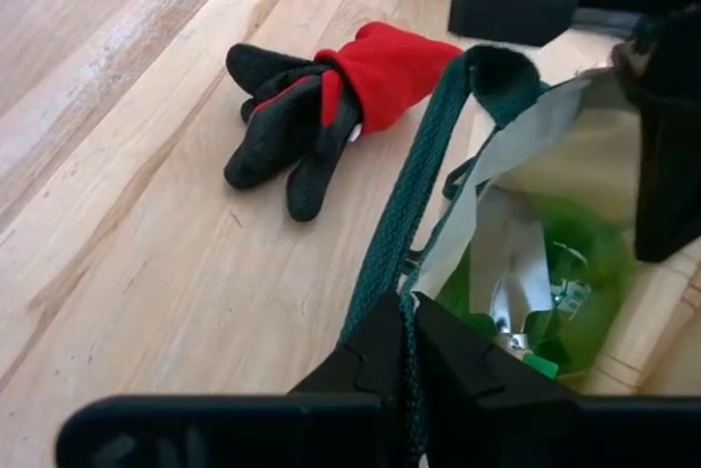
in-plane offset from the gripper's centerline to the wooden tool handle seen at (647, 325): 10.5 cm to the right, 3.7 cm down
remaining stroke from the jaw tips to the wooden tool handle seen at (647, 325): 4.9 cm
